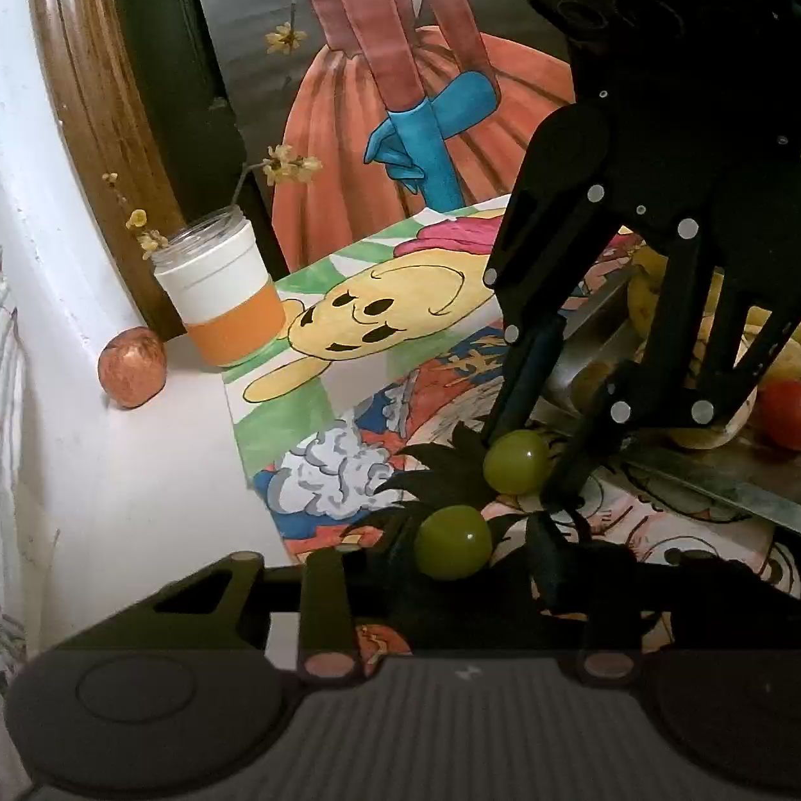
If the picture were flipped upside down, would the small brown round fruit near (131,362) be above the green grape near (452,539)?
No
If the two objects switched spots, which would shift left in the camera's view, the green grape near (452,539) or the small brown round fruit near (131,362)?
The green grape
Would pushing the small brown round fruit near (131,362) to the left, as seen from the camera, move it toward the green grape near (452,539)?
No
